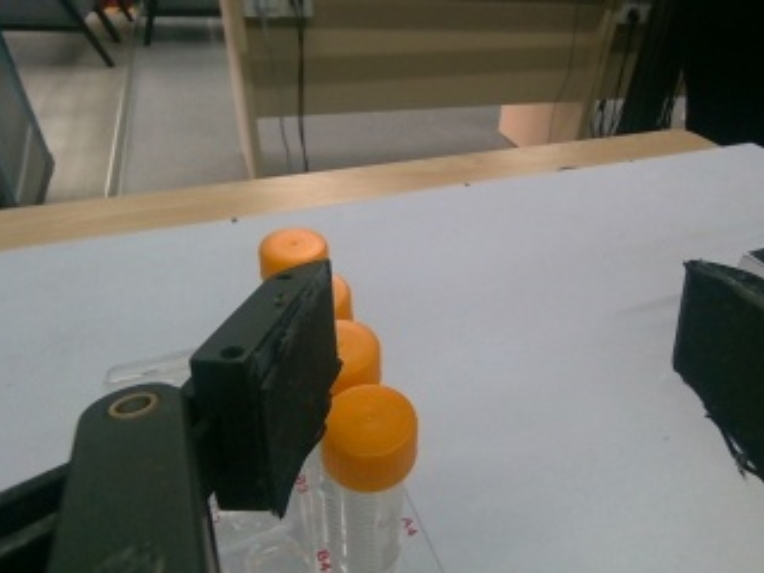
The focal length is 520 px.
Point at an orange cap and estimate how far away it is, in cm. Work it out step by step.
Position in the image: (371, 438)
Edges: (370, 385), (370, 490)
Apparent size = 490 - 385 = 105 px
True size ~ 2.2 cm
Depth = focal length * true size / apparent size = 520 * 2.2 / 105 = 10.9 cm
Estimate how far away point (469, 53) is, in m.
1.560
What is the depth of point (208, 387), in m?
0.067
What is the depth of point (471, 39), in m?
1.538
